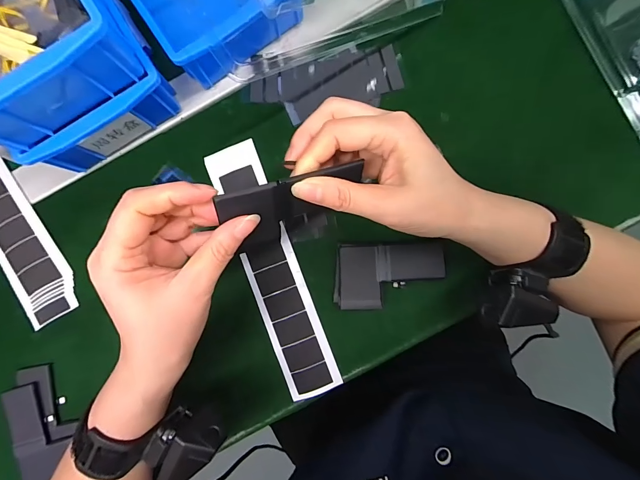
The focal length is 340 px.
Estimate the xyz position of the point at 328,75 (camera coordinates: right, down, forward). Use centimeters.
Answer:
(0.8, -16.2, 33.1)

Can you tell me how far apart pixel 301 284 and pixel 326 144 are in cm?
15.9

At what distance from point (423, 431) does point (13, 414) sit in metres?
0.374

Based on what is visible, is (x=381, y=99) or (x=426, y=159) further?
(x=381, y=99)

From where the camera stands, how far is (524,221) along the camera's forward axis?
230 mm

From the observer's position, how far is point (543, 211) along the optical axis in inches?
9.31

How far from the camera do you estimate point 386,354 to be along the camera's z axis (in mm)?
317

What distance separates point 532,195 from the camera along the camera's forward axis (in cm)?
32.1

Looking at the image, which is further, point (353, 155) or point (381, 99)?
point (381, 99)

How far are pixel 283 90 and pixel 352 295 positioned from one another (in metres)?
0.211

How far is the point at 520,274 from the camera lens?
9.85 inches

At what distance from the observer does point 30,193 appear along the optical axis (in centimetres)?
34.0

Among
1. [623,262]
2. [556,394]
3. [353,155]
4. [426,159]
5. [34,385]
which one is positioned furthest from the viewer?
[556,394]

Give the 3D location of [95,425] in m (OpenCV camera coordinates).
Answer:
(-0.144, 0.119, 0.215)

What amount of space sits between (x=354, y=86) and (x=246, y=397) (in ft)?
1.047

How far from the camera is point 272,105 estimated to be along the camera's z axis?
33.2 centimetres

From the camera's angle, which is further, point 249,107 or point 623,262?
point 249,107

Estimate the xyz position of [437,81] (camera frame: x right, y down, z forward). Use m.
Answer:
(0.111, -0.151, 0.319)

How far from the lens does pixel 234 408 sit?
325 mm

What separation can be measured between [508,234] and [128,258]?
23.6 centimetres

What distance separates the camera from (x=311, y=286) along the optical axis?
1.057ft

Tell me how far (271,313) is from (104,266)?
16.9 centimetres

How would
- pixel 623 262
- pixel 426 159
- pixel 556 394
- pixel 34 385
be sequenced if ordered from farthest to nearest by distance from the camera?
pixel 556 394 → pixel 34 385 → pixel 623 262 → pixel 426 159
